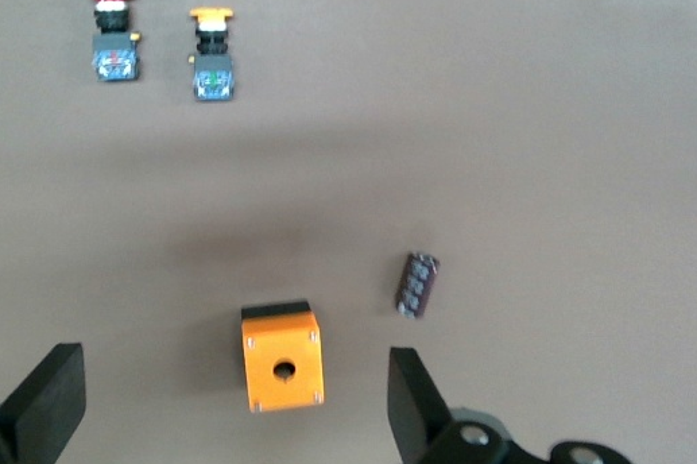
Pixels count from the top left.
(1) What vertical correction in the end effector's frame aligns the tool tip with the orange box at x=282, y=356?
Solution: 0.152 m down.
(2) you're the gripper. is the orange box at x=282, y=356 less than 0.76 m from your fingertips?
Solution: Yes.
